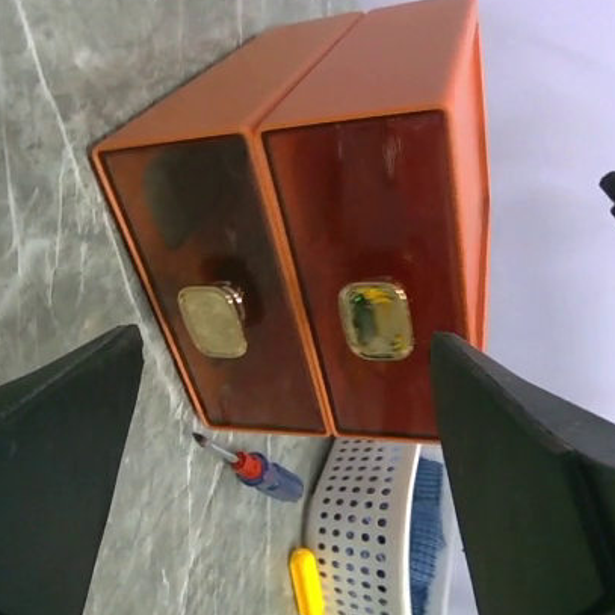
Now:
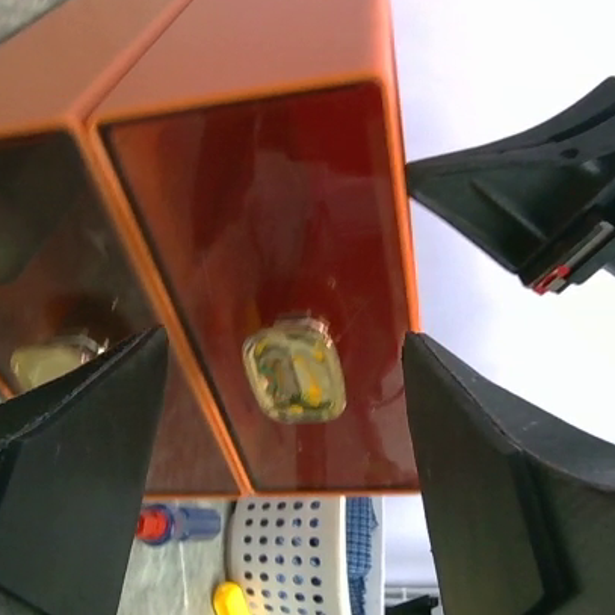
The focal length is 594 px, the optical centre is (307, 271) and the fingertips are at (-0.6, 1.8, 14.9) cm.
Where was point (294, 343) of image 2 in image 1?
[376, 293]
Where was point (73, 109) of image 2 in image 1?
[246, 122]
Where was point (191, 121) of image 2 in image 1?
[317, 133]
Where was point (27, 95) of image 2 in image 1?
[212, 115]
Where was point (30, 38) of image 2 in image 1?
[207, 79]
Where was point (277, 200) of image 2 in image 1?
[372, 191]
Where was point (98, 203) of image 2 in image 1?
[254, 187]
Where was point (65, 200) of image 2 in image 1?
[224, 187]
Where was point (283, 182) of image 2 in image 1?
[377, 178]
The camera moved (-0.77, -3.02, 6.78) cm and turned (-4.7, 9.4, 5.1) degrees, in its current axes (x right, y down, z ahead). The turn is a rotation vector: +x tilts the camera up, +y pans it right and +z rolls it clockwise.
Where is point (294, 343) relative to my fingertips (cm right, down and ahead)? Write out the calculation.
In image 1: (376, 293)
Lens distortion: small
Corrected for the turn = (376, 293) rotated by (4.7, -9.4, -5.1) degrees = (278, 242)
Shift in y = 242 - 343 = -101 px
Pixels from centre = 242 - 271 = -29 px
Depth = (focal length * move down - pixels from centre * move ahead) / shift = (594 * (-3.02) - (-29) * 6.78) / (-101) = (-1793.88 - (-196.62)) / (-101) = -1597.26 / (-101) = 15.8 cm
Right of the camera = (x - centre x) * depth / focal length = (294 - 307) * 15.8 / 594 = -0.3 cm
Down from the camera = (y - centre y) * depth / focal length = (343 - 271) * 15.8 / 594 = 1.9 cm
Offset = (right, down, depth) - fingertips = (-0.3, 1.9, 15.8) - (-0.6, 1.8, 14.9) = (0.3, 0.1, 0.9) cm
Would closing now pinch that exact spot? yes
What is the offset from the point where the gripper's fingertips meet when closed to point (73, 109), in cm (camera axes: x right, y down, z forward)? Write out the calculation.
In image 1: (246, 122)
Lens distortion: small
Corrected for the turn = (246, 122) rotated by (4.7, -9.4, -5.1) degrees = (126, 74)
Shift in x = 126 - 73 = 53 px
Pixels from centre = 126 - 307 = -181 px
Depth = (focal length * move right - pixels from centre * move ahead) / shift = (594 * (-0.77) - (-181) * 6.78) / 53 = (-457.38 - (-1227.18)) / 53 = 769.8 / 53 = 14.5 cm
Right of the camera = (x - centre x) * depth / focal length = (73 - 307) * 14.5 / 594 = -5.7 cm
Down from the camera = (y - centre y) * depth / focal length = (109 - 271) * 14.5 / 594 = -4.0 cm
Offset = (right, down, depth) - fingertips = (-5.7, -4.0, 14.5) - (-0.6, 1.8, 14.9) = (-5.1, -5.8, -0.4) cm
Would closing now pinch that exact spot? no
